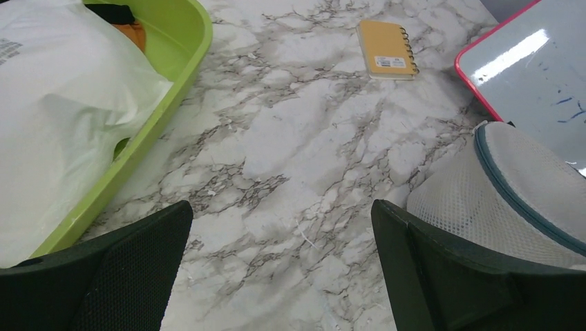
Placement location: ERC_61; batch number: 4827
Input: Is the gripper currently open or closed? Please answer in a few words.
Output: The gripper is open.
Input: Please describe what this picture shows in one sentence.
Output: Two dark gripper fingers are positioned above a white marble-patterned surface, with a green container holding white plastic on the left, a small spiral-bound notebook at the top, and a white mesh item beside a red-edged white board on the right.
Input: From where this photo was taken, how far away is the yellow notebook at [387, 48]? A rough figure will do. Say it as you would aloud.
Output: forty-seven centimetres
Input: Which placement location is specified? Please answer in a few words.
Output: ERC_61
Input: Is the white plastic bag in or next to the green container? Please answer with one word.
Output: In
Input: Pixel [539, 232] is how far from the yellow notebook at [387, 48]? A rough figure will do. Say it as you would aloud.
Output: thirty-four centimetres
